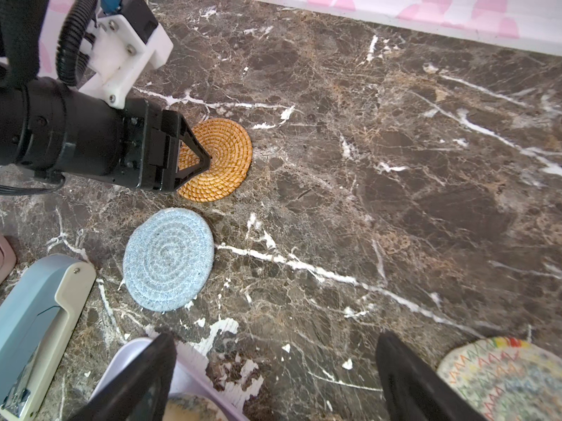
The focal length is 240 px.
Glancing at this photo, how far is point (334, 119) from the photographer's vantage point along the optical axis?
0.27 meters

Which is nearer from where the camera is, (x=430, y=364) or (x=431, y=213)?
(x=430, y=364)

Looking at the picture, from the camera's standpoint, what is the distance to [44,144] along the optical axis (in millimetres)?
145

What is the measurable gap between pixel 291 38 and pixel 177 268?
1.036 ft

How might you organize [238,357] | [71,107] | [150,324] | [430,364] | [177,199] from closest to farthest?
1. [71,107]
2. [430,364]
3. [238,357]
4. [150,324]
5. [177,199]

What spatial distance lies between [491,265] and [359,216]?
0.11 metres

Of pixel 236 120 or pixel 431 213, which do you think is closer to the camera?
pixel 431 213

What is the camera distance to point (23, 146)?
13.8 cm

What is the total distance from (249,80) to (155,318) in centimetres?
29.3

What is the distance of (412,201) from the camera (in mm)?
230

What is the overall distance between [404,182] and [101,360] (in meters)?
0.35

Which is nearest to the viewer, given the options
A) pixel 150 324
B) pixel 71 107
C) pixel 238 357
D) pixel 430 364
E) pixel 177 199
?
pixel 71 107

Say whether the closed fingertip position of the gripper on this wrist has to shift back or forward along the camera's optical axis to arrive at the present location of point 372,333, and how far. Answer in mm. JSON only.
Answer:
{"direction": "forward", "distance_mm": 108}

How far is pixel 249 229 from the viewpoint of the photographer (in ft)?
0.83

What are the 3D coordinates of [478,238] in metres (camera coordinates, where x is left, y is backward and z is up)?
(-0.170, -0.210, -0.022)

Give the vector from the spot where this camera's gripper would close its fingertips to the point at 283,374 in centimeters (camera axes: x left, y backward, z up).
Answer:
(-0.6, -11.2, -8.3)

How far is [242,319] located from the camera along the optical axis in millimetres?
226

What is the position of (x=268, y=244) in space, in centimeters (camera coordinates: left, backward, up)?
(1.3, -24.3, -3.2)

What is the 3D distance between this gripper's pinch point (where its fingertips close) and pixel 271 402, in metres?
0.15

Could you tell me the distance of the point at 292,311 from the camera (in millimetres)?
220

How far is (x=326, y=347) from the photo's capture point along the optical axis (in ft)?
0.68

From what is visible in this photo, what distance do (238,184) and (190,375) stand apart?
177 mm

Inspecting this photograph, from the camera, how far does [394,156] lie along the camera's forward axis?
247 millimetres

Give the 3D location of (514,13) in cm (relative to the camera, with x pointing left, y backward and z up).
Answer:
(-25.6, -26.9, 20.4)

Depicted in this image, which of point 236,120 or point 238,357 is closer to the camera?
point 238,357

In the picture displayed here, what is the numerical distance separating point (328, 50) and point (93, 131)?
0.28 m

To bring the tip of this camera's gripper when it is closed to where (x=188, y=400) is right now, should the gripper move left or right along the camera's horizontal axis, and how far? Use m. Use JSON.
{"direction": "left", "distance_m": 0.063}
